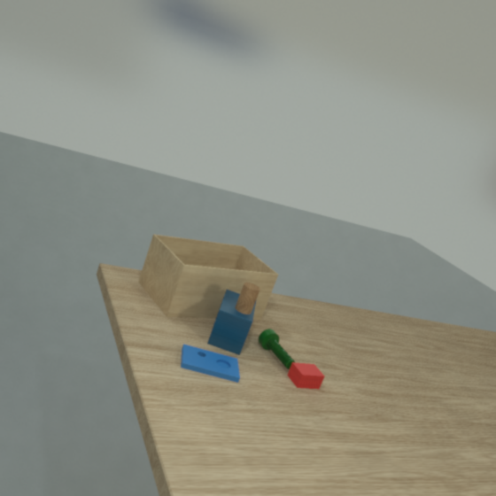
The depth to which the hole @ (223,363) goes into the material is 0.004 m.
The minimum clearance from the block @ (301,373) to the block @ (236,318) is 0.092 m.
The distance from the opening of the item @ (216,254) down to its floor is 0.106 m.
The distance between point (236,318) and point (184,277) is 0.129 m.
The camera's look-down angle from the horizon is 16 degrees.
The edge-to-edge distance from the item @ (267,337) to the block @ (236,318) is 0.026 m.
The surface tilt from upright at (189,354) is 90 degrees.
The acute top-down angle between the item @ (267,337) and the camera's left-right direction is 62 degrees.
